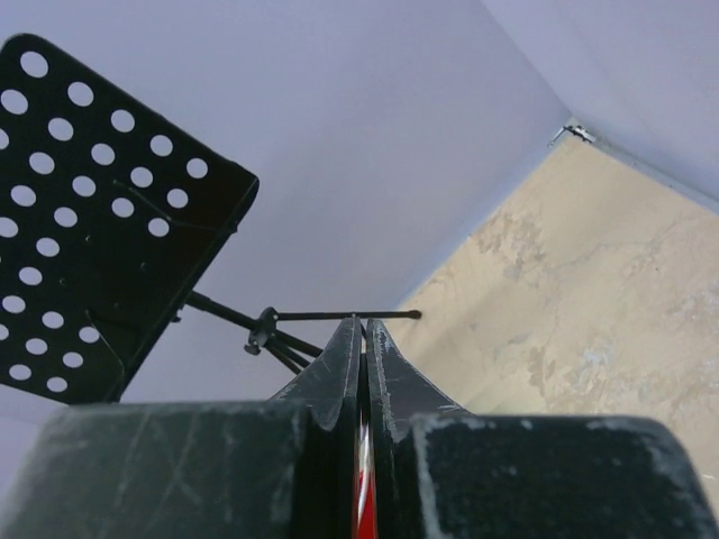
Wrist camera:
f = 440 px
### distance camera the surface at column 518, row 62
Approx. 714 millimeters.

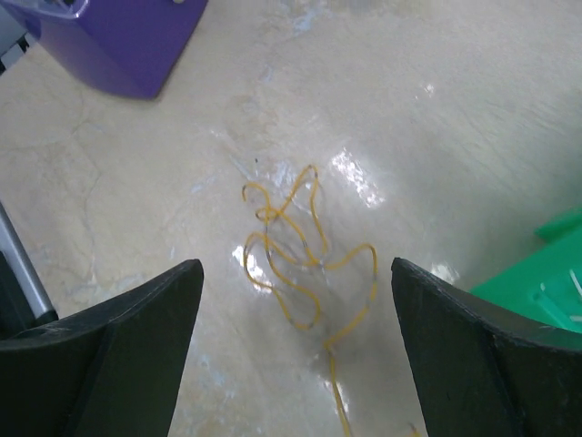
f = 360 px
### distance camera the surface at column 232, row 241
Approx. 221 millimeters.

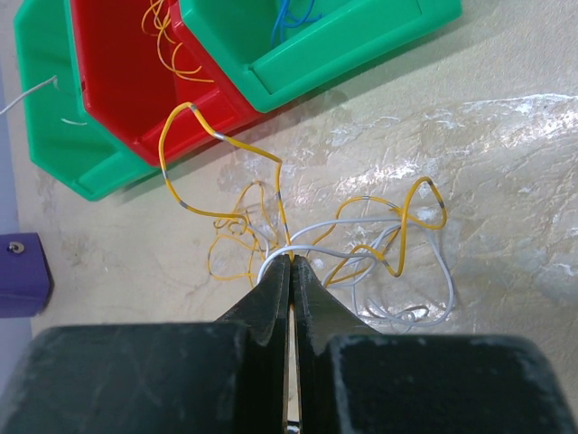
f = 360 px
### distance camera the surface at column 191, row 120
Approx. 242 millimeters.

